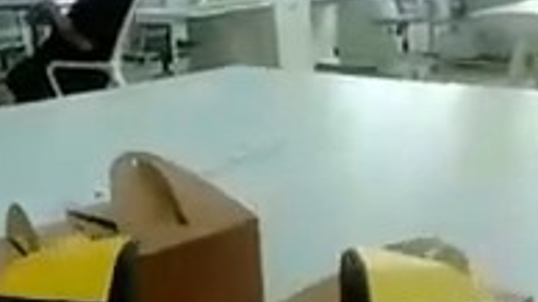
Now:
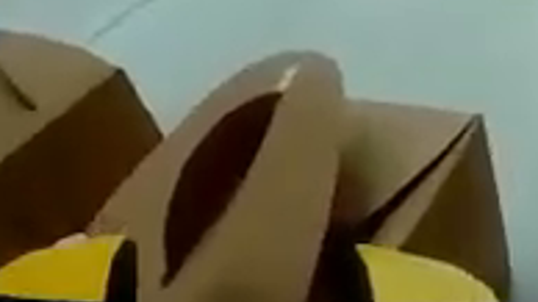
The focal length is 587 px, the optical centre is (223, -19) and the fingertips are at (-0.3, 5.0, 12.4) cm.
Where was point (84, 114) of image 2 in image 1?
[217, 244]
